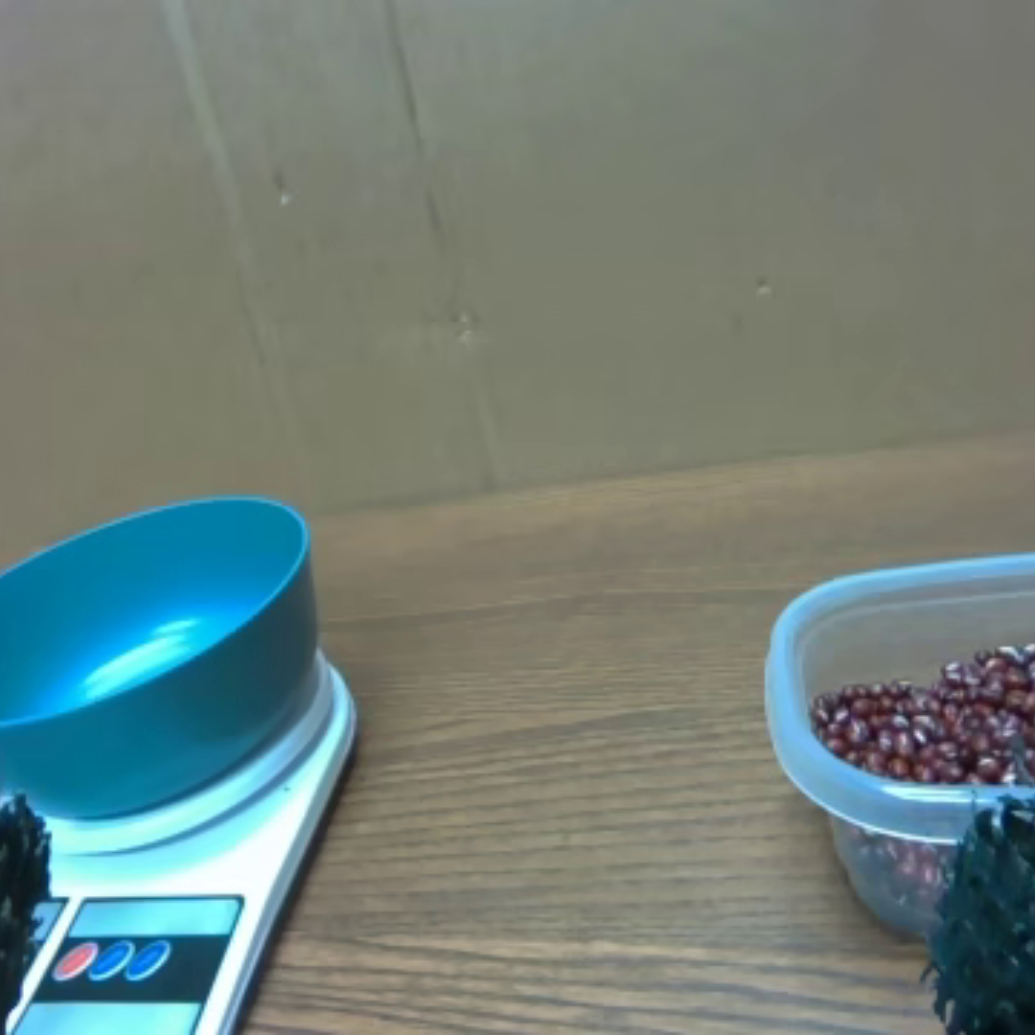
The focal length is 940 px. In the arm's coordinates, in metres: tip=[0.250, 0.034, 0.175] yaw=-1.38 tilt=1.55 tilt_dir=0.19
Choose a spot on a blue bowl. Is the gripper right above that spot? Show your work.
Blue bowl: at (119, 723)
Going straight down, the gripper lands: below the picture
Error right in the picture ≈ -0.154 m
Error up in the picture ≈ 0.183 m
Picture right, in the arm's axes = (cos(yaw), sin(yaw)) = (cos(-1.38), sin(-1.38)) = (0.190, -0.982)
Picture up, in the arm's axes = (-sin(yaw), cos(yaw)) = (0.982, 0.190)
Move = error right × picture right + error up × picture up = -0.154 × (0.190, -0.982) + 0.183 × (0.982, 0.190) = (0.150, 0.186) m
New position = tip + move = (0.250, 0.034) + (0.150, 0.186) = (0.400, 0.220) m
Length of the move = √(0.150² + 0.186²) = 0.239 m
Lined up (within 0.02 m)? 0.239 ≥ 0.02, so no
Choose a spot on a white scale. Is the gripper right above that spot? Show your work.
White scale: at (176, 878)
Going straight down, the gripper lands: below the picture
Error right in the picture ≈ -0.157 m
Error up in the picture ≈ 0.178 m
Picture right, in the arm's axes = (cos(yaw), sin(yaw)) = (cos(-1.38), sin(-1.38)) = (0.190, -0.982)
Picture up, in the arm's axes = (-sin(yaw), cos(yaw)) = (0.982, 0.190)
Move = error right × picture right + error up × picture up = -0.157 × (0.190, -0.982) + 0.178 × (0.982, 0.190) = (0.145, 0.188) m
New position = tip + move = (0.250, 0.034) + (0.145, 0.188) = (0.395, 0.222) m
Length of the move = √(0.145² + 0.188²) = 0.237 m
Lined up (within 0.02 m)? 0.237 ≥ 0.02, so no
